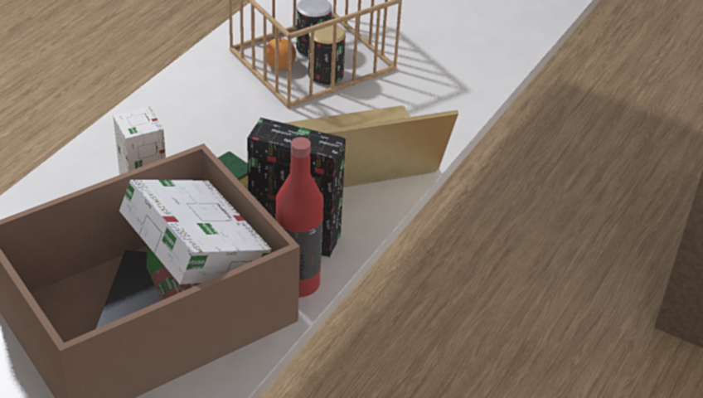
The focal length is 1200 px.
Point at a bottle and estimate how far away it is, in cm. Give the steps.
Position in the image: (303, 215)
Edge pixels: (276, 217), (322, 217)
Size in the image = 322 - 276 = 46 px
Physical size ≈ 7.3 cm
Depth = focal length * physical size / size in the image = 1200 * 7.3 / 46 = 190.4 cm
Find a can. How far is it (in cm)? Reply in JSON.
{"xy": [327, 55], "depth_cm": 242.3}
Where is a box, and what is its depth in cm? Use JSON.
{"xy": [191, 228], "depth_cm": 184.5}
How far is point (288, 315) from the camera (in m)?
1.954
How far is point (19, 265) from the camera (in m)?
1.947
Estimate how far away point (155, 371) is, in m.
1.836
